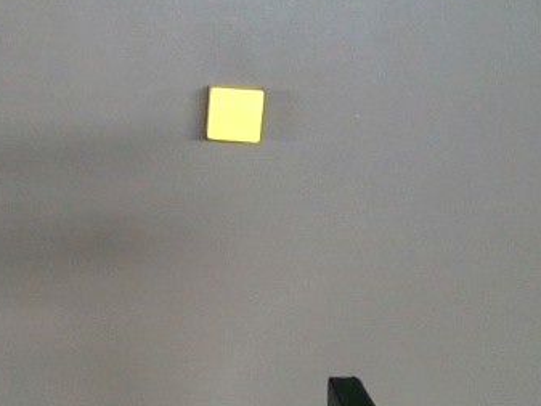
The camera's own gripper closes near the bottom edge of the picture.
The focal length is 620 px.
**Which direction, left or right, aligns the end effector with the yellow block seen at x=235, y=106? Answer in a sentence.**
To line up with the yellow block seen at x=235, y=106, the gripper must shift right.

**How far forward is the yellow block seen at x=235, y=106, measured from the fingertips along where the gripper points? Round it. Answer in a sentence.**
In the pointing direction, the distance still to close between the jaws and the yellow block seen at x=235, y=106 is 43 centimetres.

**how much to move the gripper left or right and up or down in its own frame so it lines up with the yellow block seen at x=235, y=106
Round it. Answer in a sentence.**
Aligning the claw with the yellow block seen at x=235, y=106 in gripper coordinates takes 6 centimetres right and 6 centimetres up.

